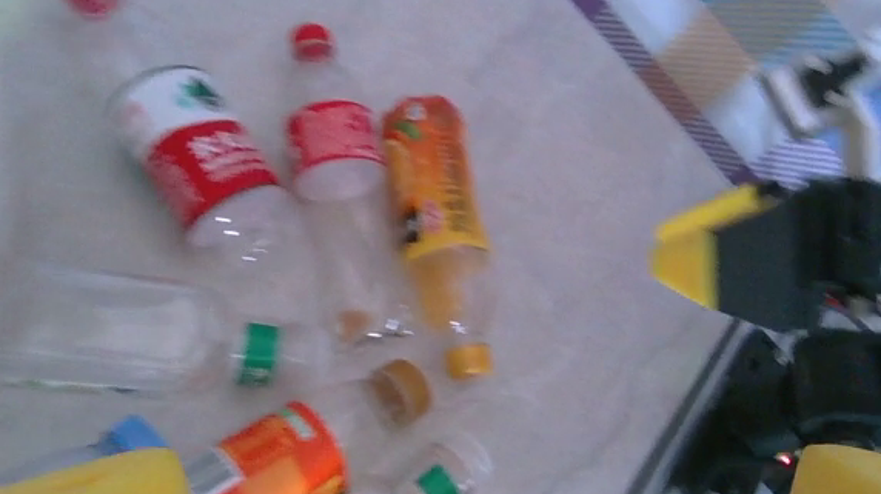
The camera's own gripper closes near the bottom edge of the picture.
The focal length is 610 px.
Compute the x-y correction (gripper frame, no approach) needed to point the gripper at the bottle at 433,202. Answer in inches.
1.3 inches to the left, 3.1 inches down
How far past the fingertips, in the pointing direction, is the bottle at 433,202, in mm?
Around 317 millimeters
